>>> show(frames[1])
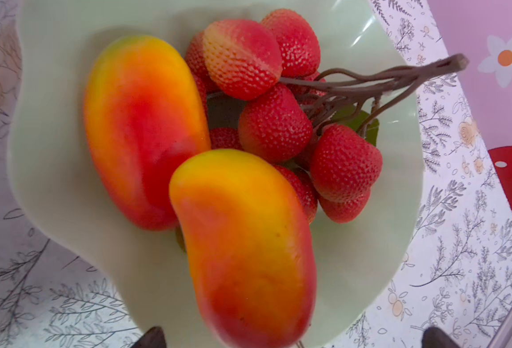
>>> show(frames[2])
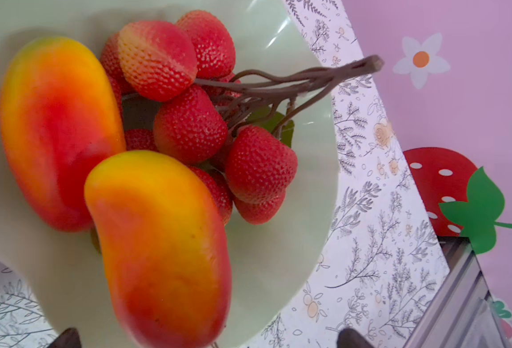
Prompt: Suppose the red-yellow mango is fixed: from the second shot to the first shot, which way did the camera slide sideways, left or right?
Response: left

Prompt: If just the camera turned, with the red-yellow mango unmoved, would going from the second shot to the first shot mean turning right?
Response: no

